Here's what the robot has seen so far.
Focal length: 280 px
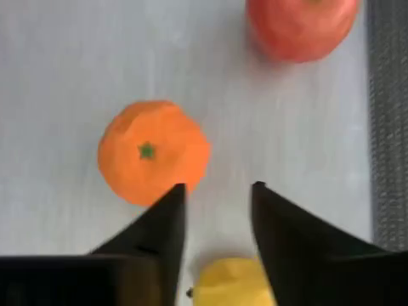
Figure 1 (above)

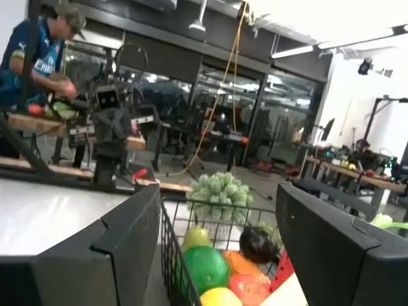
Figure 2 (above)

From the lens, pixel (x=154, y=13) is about 4357 mm away.
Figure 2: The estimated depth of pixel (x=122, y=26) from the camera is 4262 mm.
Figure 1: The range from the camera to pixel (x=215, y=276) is 185 mm.
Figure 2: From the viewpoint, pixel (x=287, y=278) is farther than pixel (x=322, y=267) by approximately 262 mm.
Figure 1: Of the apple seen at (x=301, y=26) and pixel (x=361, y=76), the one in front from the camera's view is the apple seen at (x=301, y=26).
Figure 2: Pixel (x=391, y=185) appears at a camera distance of 3069 mm.
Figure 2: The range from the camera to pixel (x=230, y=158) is 4950 mm.
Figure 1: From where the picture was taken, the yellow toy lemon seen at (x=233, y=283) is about 176 mm away.
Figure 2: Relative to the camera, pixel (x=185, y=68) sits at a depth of 4593 mm.
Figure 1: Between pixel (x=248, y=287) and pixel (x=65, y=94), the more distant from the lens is pixel (x=65, y=94).
